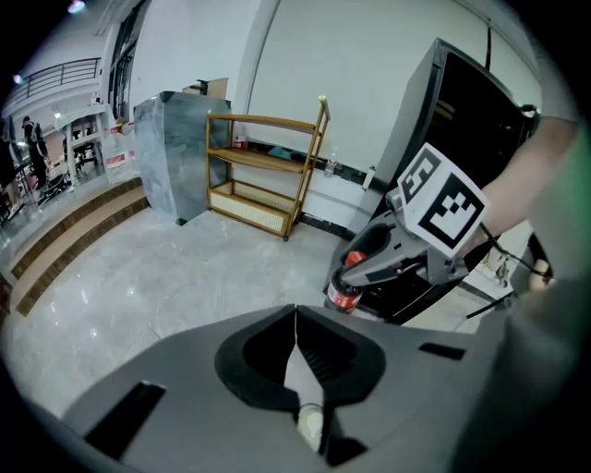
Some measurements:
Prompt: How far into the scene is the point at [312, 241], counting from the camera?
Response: roughly 39.9in

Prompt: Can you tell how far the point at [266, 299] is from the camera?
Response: roughly 23.7in

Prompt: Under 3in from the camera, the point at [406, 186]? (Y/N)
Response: N

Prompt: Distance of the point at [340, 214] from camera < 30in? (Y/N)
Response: N

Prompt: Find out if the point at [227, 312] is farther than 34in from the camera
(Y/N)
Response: N

